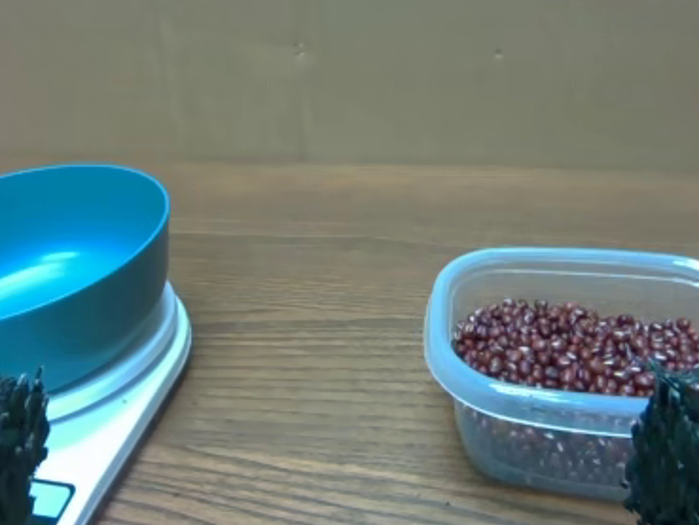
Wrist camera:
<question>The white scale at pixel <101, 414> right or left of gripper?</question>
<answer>Left</answer>
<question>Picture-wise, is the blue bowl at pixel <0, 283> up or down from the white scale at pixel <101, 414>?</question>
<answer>Up</answer>
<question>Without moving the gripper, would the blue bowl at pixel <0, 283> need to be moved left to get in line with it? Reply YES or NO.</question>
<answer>NO</answer>
